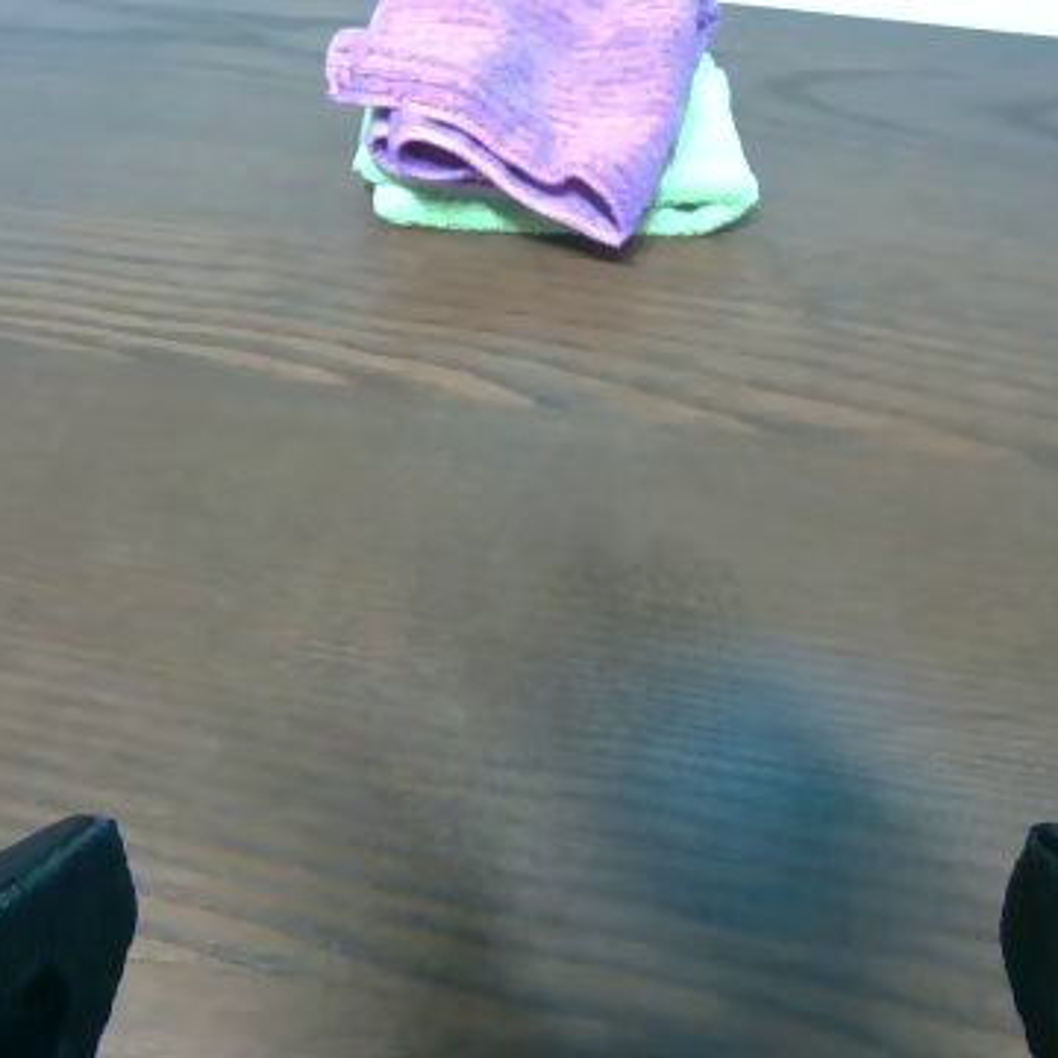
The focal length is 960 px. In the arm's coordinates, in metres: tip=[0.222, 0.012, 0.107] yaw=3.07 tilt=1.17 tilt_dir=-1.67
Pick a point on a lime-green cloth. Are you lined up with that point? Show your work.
Lime-green cloth: at (706, 192)
Where the gripper would land if lowered vertically: below the picture
Error right in the picture: about 0.062 m
Error up in the picture: about 0.301 m
Picture right, in the arm's axes = (cos(yaw), sin(yaw)) = (cos(3.07), sin(3.07)) = (-0.997, 0.072)
Picture up, in the arm's axes = (-sin(yaw), cos(yaw)) = (-0.072, -0.997)
Move = error right * picture right + error up * picture up = 0.062 * (-0.997, 0.072) + 0.301 * (-0.072, -0.997) = (-0.083, -0.296) m
Goal = tip + move = (0.222, 0.012) + (-0.083, -0.296) = (0.139, -0.284) m
Length of the move = sqrt((-0.083)^2 + (-0.296)^2) = 0.307 m
Lined up (within 0.02 m)? 0.307 >= 0.02, so no
